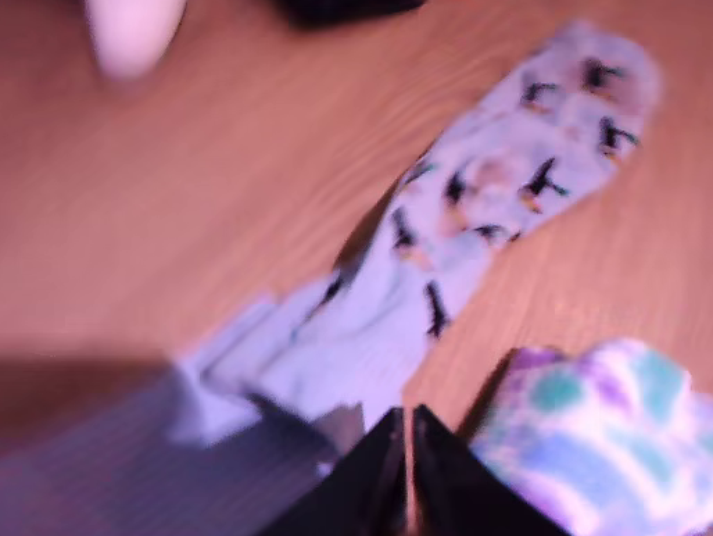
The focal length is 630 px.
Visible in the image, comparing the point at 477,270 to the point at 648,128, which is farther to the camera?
the point at 648,128

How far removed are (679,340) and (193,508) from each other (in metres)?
0.216

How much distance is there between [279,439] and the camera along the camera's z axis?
20.9 cm

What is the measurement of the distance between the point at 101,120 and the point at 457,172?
0.145 m

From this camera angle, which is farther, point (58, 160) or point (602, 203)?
point (602, 203)

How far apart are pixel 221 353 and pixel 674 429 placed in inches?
6.13

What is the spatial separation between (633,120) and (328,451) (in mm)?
250

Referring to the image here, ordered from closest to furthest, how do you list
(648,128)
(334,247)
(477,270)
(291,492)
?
(291,492), (477,270), (334,247), (648,128)

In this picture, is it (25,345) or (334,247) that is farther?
(334,247)

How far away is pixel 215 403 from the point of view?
209mm

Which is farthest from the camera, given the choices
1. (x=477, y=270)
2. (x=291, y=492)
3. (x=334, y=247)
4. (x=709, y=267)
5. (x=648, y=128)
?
(x=648, y=128)

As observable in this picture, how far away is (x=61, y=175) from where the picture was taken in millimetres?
244

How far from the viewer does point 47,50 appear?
0.902ft

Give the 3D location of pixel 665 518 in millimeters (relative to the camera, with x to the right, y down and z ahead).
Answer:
(94, 76, 185)

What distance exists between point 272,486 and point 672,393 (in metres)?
0.139

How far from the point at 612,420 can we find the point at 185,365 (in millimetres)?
141

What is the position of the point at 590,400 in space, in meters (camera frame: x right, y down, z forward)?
(0.076, 0.043, 0.199)

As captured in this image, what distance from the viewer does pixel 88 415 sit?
19.9 cm

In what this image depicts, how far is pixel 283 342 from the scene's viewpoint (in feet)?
0.693

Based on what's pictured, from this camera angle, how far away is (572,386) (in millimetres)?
204

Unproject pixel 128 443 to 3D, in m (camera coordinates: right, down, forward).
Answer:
(-0.070, 0.054, 0.197)

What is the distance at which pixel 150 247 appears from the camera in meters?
0.236

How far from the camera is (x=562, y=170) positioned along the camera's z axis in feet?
0.971
